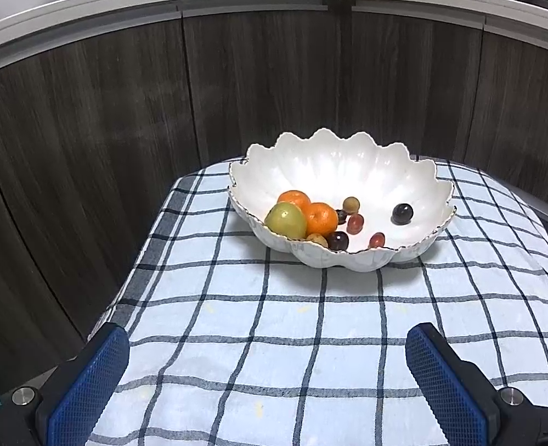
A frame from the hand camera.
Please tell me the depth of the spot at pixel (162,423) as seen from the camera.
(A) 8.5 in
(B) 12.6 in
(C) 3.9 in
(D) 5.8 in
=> (A) 8.5 in
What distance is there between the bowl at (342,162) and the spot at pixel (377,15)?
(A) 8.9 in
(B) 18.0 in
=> (B) 18.0 in
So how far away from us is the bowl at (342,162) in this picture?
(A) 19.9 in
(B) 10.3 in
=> (A) 19.9 in
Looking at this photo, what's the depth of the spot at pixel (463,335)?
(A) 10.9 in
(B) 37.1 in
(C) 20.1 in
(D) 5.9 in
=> (A) 10.9 in
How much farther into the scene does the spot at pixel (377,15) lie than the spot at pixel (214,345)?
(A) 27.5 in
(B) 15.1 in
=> (B) 15.1 in
